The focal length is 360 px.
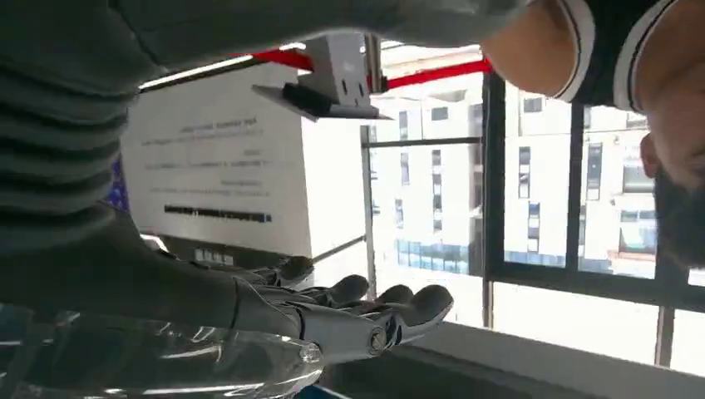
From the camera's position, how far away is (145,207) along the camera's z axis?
441.1 cm

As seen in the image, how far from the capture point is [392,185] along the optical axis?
4023mm

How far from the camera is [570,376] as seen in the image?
261.2cm

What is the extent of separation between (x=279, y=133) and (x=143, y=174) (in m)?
2.182

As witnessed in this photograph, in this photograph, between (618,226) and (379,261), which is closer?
(618,226)

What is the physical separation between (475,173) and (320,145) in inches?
61.10

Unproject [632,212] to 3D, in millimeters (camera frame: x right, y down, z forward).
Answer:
(2198, 81, 2804)

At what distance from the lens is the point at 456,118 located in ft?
11.775

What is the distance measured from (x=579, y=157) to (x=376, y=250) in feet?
7.405

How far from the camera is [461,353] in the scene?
314.4cm

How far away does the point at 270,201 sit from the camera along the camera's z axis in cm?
341.8

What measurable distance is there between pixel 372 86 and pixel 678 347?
10.156ft

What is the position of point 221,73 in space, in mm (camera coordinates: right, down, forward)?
(-1289, -1261, 3510)

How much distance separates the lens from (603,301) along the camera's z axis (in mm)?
2997

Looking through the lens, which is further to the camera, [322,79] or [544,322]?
[544,322]

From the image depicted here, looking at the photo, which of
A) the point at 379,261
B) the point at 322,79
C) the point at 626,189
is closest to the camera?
the point at 322,79

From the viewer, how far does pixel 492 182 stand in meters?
3.291

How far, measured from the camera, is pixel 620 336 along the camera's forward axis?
2.964 meters

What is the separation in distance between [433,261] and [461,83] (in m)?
1.860

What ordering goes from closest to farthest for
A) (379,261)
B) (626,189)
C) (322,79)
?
(322,79) < (626,189) < (379,261)

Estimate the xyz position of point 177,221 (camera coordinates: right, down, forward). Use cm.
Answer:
(-202.9, 22.4, 414.0)

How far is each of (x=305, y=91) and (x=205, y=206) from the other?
9.936 feet
